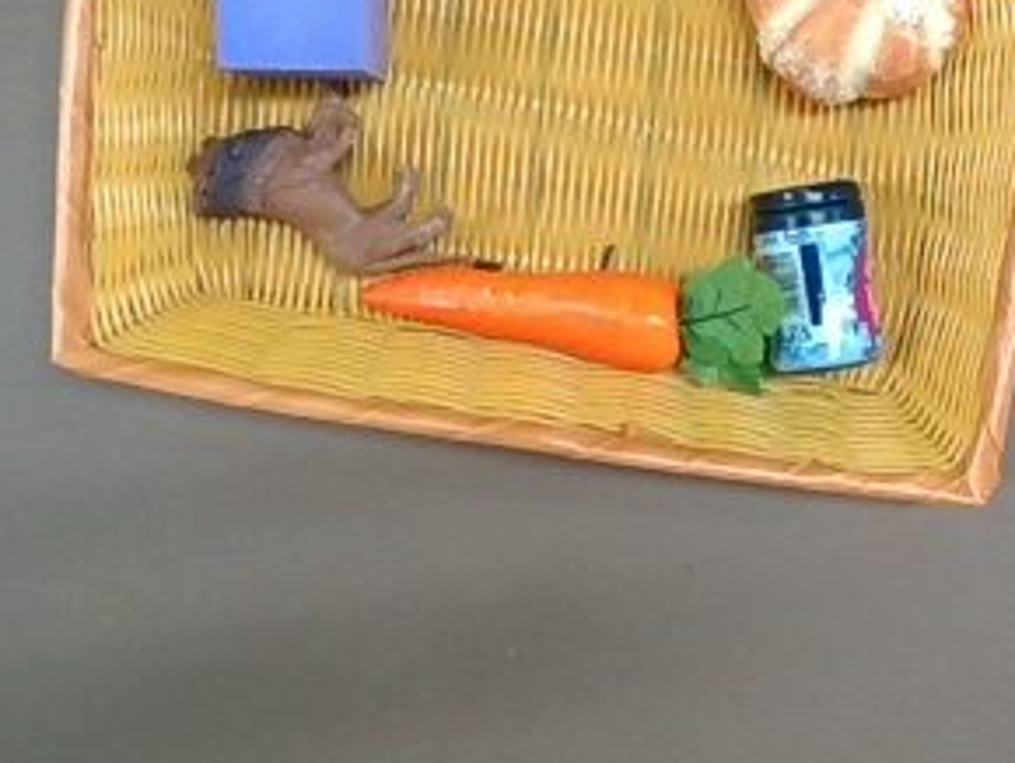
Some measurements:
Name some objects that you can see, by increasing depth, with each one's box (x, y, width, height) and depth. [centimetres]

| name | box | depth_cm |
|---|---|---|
| brown toy animal | [189, 91, 277, 185] | 57.9 |
| orange carrot | [360, 266, 322, 105] | 58.1 |

